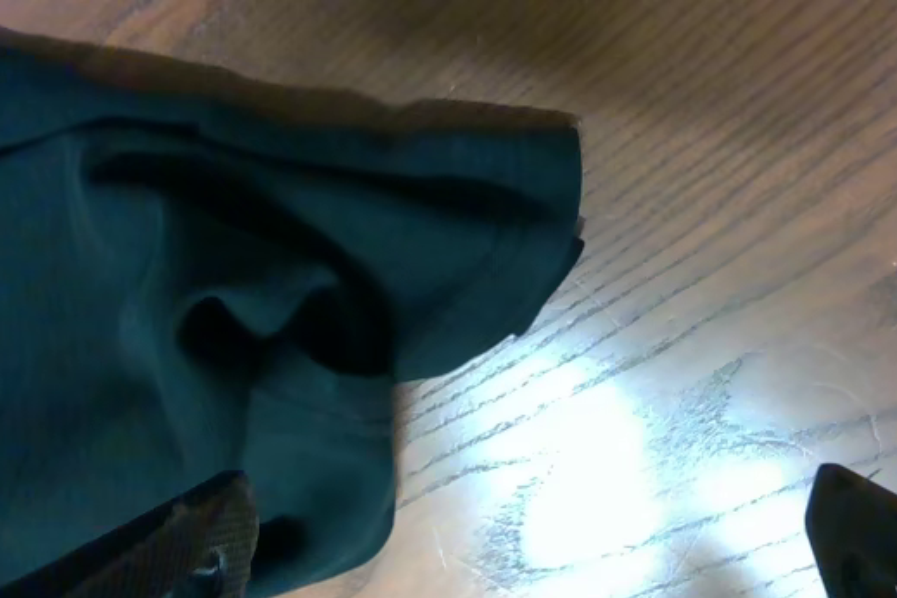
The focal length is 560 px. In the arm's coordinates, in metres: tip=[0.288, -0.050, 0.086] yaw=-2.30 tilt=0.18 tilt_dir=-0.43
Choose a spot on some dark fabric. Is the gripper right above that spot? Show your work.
Dark fabric: at (246, 267)
Spot straight below the gripper: (544, 334)
Error right in the picture ≈ -0.098 m
Error up in the picture ≈ 0.024 m
Picture right, in the arm's axes = (cos(yaw), sin(yaw)) = (cos(-2.30), sin(-2.30)) = (-0.666, -0.746)
Picture up, in the arm's axes = (-sin(yaw), cos(yaw)) = (0.746, -0.666)
Move = error right × picture right + error up × picture up = -0.098 × (-0.666, -0.746) + 0.024 × (0.746, -0.666) = (0.083, 0.057) m
Target = tip + move = (0.288, -0.050) + (0.083, 0.057) = (0.371, 0.007) m
Distance to move = √(0.083² + 0.057²) = 0.101 m
Lined up (within 0.02 m)? 0.101 ≥ 0.02, so no
